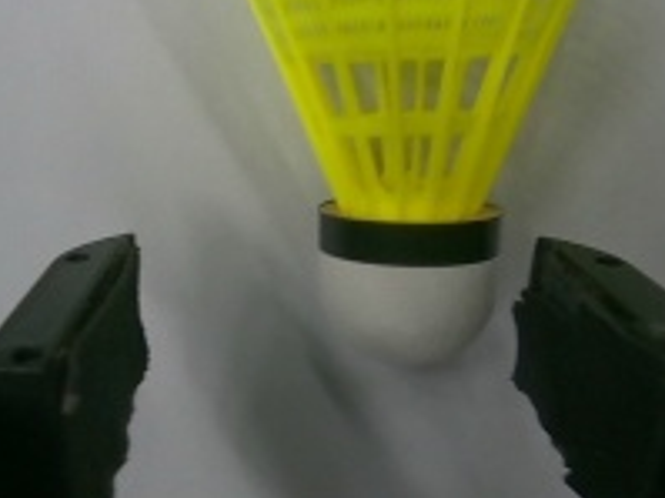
* **proximity winner pixel (299, 195) vs pixel (536, 5):** Pixel (536, 5).
* **nearest pick (pixel (142, 101), pixel (58, 295)):** Pixel (58, 295).
* **pixel (462, 302) z distance from camera:** 10.4cm.
